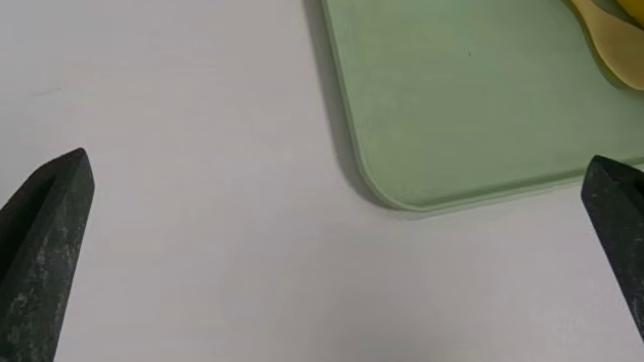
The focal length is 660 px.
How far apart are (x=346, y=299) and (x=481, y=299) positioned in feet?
0.26

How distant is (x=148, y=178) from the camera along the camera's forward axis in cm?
32.5

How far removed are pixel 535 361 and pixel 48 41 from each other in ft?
1.02

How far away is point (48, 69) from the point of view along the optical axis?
320mm

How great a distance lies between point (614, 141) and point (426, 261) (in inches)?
5.86

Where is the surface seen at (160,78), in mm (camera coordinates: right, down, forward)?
(-83, -53, 337)

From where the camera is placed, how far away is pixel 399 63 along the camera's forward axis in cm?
37.8

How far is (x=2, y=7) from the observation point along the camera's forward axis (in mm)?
319

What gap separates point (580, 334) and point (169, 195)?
0.24 metres

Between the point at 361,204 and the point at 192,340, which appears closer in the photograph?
the point at 192,340

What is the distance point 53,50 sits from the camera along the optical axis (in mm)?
323

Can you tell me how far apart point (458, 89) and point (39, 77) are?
22.7 cm

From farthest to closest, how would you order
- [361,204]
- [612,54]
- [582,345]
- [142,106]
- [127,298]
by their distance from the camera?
[612,54]
[582,345]
[361,204]
[142,106]
[127,298]

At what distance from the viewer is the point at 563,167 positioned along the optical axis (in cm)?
39.9

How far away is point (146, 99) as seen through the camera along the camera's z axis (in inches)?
13.09

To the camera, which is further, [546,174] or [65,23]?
[546,174]

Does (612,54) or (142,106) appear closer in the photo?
(142,106)

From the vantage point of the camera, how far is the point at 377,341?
34.6 cm

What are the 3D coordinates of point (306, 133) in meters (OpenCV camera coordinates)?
(-0.009, -0.025, 0.356)

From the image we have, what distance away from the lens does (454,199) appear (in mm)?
373

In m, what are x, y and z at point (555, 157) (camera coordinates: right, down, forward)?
(0.138, -0.013, 0.398)

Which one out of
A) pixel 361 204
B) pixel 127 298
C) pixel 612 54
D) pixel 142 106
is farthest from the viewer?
pixel 612 54

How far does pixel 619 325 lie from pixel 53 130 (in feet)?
1.09
